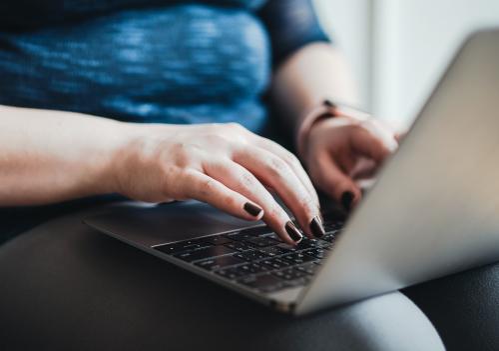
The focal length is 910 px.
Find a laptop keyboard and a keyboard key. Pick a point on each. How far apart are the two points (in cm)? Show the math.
Laptop keyboard: pixel (255, 257), depth: about 69.0 cm
Keyboard key: pixel (204, 253), depth: about 70.0 cm
Offset across the image: about 4.0 cm
Depth offset = 70.0 - 69.0 = 1.0 cm
Distance = sqrt(offset across the image^2 + depth offset^2) = sqrt(4.0^2 + 1.0^2) = 4.1 cm
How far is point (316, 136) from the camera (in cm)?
99.0
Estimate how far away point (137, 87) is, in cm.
96.8
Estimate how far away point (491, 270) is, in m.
0.754
